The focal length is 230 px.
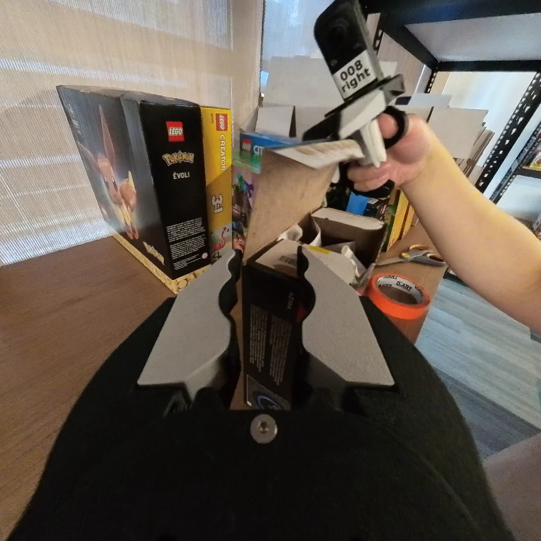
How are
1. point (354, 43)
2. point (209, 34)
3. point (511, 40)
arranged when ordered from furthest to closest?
1. point (511, 40)
2. point (209, 34)
3. point (354, 43)

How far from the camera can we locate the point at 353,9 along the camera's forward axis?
21.6 centimetres

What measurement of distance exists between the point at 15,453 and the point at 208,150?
38.2 cm

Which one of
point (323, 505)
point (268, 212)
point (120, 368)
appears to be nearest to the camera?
point (323, 505)

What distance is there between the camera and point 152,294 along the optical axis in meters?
0.380

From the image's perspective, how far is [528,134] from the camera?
77.56 inches

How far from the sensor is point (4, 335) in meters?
0.296

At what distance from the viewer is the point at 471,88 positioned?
7.329 ft

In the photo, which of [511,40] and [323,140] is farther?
[511,40]

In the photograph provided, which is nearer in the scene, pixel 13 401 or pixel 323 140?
pixel 323 140

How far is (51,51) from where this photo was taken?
35.5 cm

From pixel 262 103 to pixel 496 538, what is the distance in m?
0.789

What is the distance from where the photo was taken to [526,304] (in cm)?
28.6

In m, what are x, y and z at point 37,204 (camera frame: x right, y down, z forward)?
(-0.420, -0.119, 0.410)

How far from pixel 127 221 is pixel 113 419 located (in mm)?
417

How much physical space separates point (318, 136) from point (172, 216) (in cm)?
21.1

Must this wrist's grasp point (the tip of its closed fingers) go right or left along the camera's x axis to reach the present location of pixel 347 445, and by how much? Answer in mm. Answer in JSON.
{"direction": "right", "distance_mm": 17}

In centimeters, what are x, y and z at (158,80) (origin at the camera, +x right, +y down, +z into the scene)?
(-23.9, -40.7, 48.5)

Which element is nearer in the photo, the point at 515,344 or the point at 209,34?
the point at 209,34

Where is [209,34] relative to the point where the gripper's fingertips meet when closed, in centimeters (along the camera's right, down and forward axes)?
(-14.0, -52.8, 36.9)

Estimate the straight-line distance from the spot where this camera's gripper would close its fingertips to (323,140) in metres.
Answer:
0.090

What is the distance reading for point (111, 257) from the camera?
452 mm

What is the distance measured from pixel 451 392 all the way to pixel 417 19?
196.3cm

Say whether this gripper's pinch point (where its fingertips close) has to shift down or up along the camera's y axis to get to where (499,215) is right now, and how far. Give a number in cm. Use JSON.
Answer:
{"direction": "up", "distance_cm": 5.4}

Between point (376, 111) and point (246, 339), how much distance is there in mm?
210

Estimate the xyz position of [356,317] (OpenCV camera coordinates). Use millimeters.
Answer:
(32, 17, 83)

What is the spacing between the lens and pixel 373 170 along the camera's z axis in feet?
0.810
